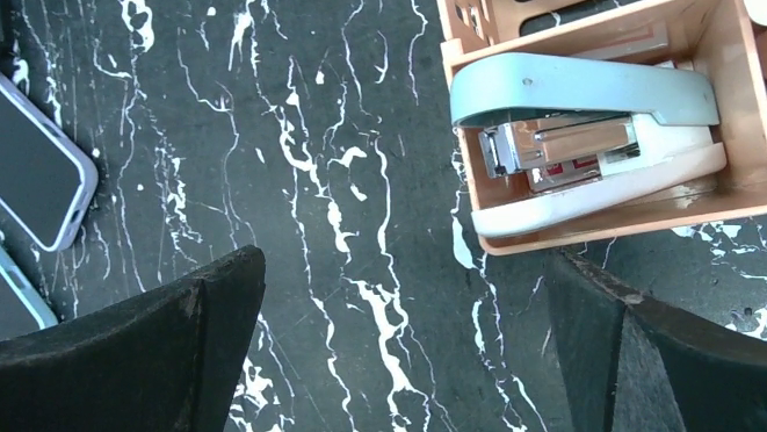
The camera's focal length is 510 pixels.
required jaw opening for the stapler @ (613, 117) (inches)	2
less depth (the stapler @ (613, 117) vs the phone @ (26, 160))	stapler
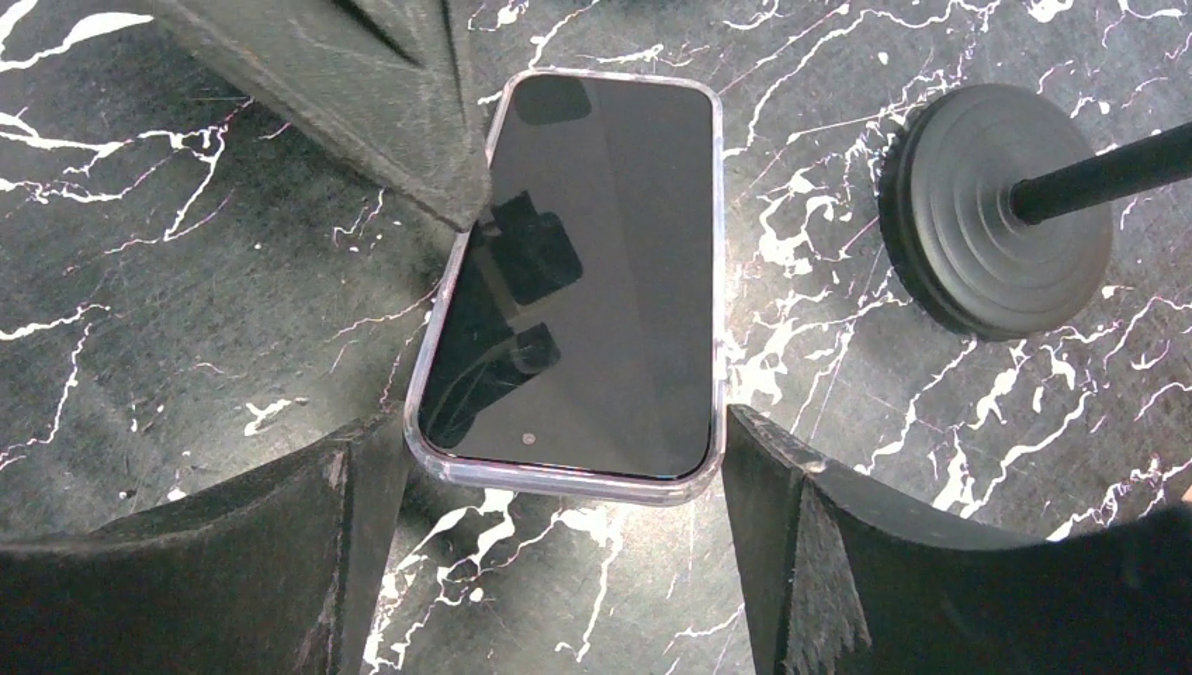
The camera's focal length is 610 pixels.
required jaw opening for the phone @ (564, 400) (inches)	3
